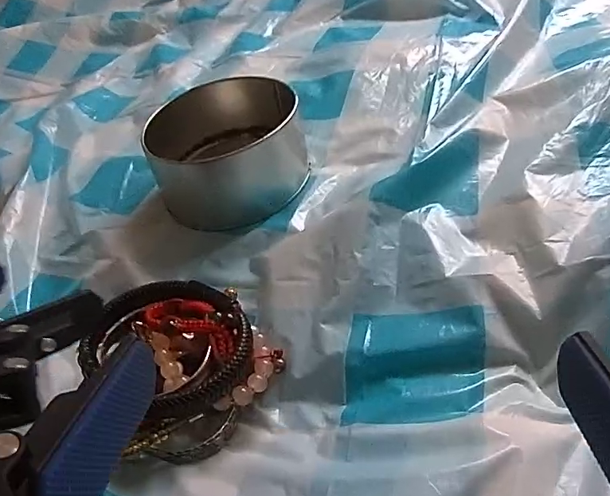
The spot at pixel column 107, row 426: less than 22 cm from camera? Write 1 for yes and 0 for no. 1
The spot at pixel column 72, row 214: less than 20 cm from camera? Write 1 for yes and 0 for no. 0
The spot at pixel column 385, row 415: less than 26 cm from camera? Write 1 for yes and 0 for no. 1
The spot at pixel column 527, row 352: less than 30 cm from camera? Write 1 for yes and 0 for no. 1
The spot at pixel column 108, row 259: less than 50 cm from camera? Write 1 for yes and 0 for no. 1
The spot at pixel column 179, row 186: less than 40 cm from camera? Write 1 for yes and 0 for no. 1
